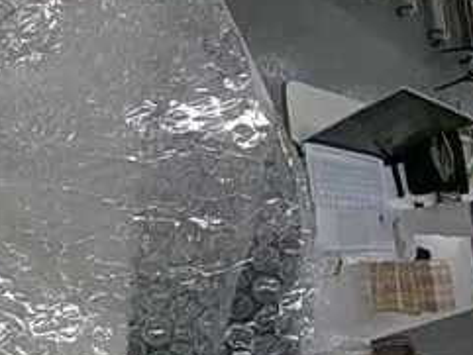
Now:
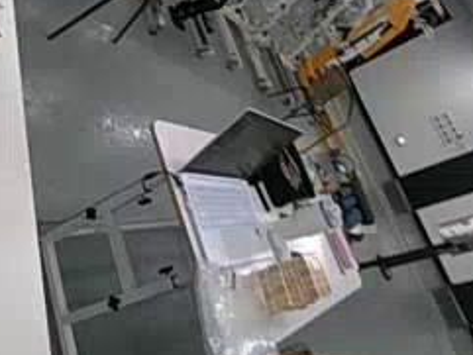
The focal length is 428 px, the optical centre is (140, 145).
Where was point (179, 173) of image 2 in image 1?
[303, 143]
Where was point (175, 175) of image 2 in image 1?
[298, 145]
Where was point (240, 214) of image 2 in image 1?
[365, 197]
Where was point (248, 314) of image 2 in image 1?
[347, 304]
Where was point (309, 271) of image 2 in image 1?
[432, 280]
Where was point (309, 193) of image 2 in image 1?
[460, 187]
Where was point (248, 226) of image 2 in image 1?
[371, 211]
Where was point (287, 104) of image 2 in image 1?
[464, 64]
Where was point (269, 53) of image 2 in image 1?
out of view
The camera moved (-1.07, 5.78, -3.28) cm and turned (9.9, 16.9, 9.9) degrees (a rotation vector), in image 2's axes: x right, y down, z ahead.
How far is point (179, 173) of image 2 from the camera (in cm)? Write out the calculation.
In image 1: (303, 143)
Lens distortion: small
Without the rotation = (303, 143) rotated by (-9.9, -16.9, -9.9) degrees = (174, 199)
Disparity in y = 199 - 173 = 26 px
Pixels from centre = 199 - 145 = 54 px
Depth = (focal length · move down - pixels from centre · move ahead) / disparity = (428 · 5.78 - 54 · (-3.28)) / 26 = (2473.84 - (-177.12)) / 26 = 2650.96 / 26 = 102.0 cm
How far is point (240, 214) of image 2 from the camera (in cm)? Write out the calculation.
In image 1: (365, 197)
Lens distortion: small
Without the rotation = (365, 197) rotated by (-9.9, -16.9, -9.9) degrees = (237, 238)
Disparity in y = 238 - 214 = 24 px
Pixels from centre = 238 - 145 = 93 px
Depth = (focal length · move down - pixels from centre · move ahead) / disparity = (428 · 5.78 - 93 · (-3.28)) / 24 = (2473.84 - (-305.04)) / 24 = 2778.88 / 24 = 115.8 cm
